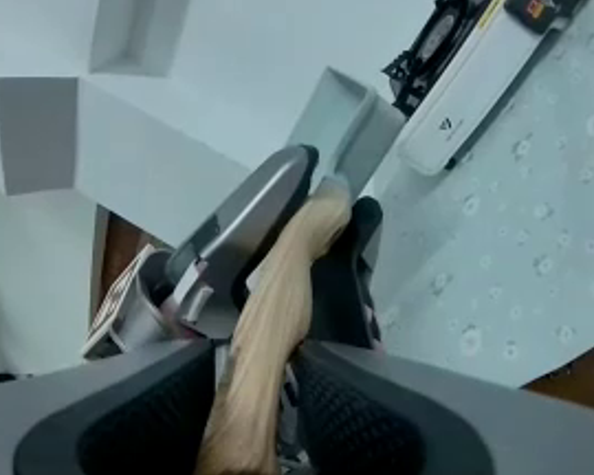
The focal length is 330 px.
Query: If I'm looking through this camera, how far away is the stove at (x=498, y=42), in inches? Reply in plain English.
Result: The stove at (x=498, y=42) has a depth from the camera of 11.1 inches.
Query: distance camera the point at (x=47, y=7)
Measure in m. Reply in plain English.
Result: The range from the camera to the point at (x=47, y=7) is 0.551 meters.
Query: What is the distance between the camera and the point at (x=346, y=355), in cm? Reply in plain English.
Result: The point at (x=346, y=355) appears at a camera distance of 10.4 centimeters.
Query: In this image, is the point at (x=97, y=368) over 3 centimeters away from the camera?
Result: yes
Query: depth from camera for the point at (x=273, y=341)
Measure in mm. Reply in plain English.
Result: The estimated depth of the point at (x=273, y=341) from the camera is 108 millimeters.
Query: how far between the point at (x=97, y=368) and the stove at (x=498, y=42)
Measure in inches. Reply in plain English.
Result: The point at (x=97, y=368) and the stove at (x=498, y=42) are 15.9 inches apart.
